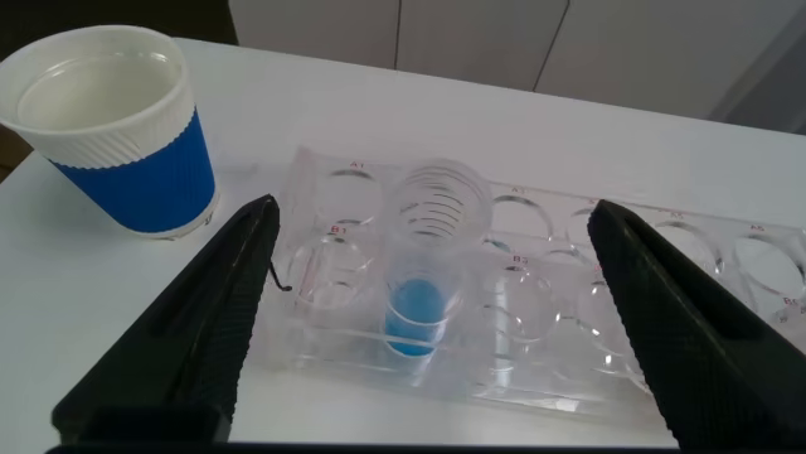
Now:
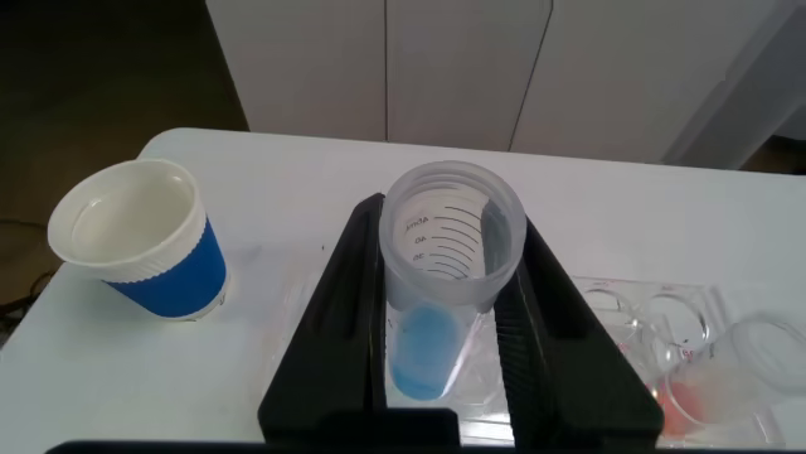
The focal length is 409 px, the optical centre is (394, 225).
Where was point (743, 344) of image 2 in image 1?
out of view
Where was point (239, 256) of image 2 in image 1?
[233, 174]
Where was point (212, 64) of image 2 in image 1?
[211, 21]
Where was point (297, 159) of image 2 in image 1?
[303, 80]
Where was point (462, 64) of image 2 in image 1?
[475, 35]
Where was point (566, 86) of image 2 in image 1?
[580, 65]
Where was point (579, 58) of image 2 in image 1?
[598, 35]
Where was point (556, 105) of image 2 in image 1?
[568, 85]
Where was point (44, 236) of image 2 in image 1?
hidden
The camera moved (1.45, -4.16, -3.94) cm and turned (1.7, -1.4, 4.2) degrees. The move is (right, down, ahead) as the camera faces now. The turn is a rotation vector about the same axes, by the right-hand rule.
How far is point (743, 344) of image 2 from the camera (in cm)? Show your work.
Same point in image 1: out of view, so can't triangulate
Depth by eye ~ 15.7 cm
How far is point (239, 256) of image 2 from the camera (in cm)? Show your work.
Same point in image 1: (233, 174)
Lens distortion: small
Corrected for the turn = (233, 174) rotated by (-1.7, 1.4, -4.2) degrees = (242, 198)
Parallax in y = 198 - 256 = -58 px
Pixels from centre = 198 - 225 = -27 px
Depth = (focal length * move down - pixels from centre * move ahead) / parallax = (409 * (-4.16) - (-27) * (-3.94)) / (-58) = (-1701.44 - 106.38) / (-58) = -1807.82 / (-58) = 31.2 cm
